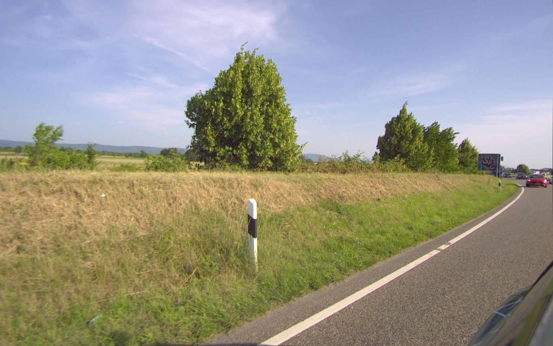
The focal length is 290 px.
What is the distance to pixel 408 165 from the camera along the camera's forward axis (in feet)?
64.7

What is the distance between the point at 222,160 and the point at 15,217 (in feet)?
17.7

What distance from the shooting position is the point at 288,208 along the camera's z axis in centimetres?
573

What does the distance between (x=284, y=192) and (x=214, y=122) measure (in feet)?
15.0

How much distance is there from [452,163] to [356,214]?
27.2 metres

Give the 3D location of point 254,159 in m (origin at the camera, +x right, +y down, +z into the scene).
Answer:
(-0.60, -0.34, 9.51)

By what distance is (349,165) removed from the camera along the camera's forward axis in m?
14.2

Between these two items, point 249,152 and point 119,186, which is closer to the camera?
point 119,186

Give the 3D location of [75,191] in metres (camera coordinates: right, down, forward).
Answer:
(-2.68, 0.28, 3.88)

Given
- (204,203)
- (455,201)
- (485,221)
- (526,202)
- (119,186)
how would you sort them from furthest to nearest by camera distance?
(526,202) → (455,201) → (485,221) → (204,203) → (119,186)

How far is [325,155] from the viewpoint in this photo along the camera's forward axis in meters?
13.5

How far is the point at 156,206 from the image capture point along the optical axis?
424cm

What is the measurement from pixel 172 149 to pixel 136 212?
4066 mm

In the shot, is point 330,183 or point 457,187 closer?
point 330,183

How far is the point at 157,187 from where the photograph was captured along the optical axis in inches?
186

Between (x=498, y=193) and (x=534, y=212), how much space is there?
7748 millimetres

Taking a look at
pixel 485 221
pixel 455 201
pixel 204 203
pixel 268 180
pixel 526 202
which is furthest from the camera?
pixel 526 202

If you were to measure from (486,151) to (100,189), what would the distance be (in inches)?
1919

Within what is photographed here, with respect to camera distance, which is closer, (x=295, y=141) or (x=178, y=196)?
(x=178, y=196)

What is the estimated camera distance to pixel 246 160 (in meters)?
9.02

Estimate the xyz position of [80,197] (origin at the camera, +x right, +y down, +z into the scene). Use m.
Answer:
(-2.60, 0.36, 3.86)

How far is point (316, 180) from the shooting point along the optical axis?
763 cm

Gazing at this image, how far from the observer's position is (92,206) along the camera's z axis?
12.4 ft
